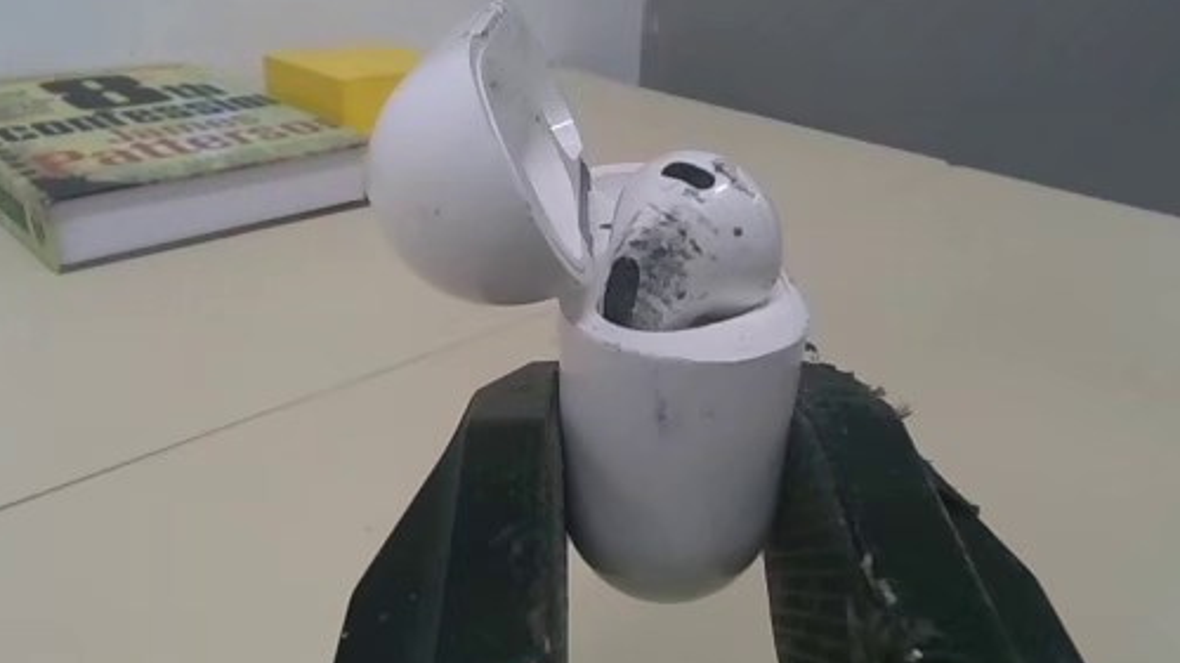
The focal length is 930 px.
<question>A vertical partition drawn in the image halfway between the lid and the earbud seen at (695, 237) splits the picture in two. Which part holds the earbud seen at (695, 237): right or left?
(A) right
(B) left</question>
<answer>(A) right</answer>
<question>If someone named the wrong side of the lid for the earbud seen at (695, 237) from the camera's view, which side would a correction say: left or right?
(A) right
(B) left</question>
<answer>(A) right</answer>
